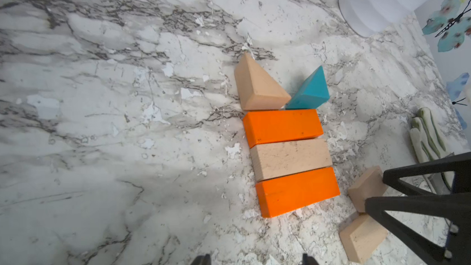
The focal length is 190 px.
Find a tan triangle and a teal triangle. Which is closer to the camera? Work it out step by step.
Tan triangle: pixel (258, 85), depth ≈ 16.2 cm
Teal triangle: pixel (308, 90), depth ≈ 19.0 cm
Compare the depths: 16.2 < 19.0
Closer to the camera: tan triangle
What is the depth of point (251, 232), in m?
0.16
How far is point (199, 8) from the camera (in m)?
0.19
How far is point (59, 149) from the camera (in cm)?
11.5
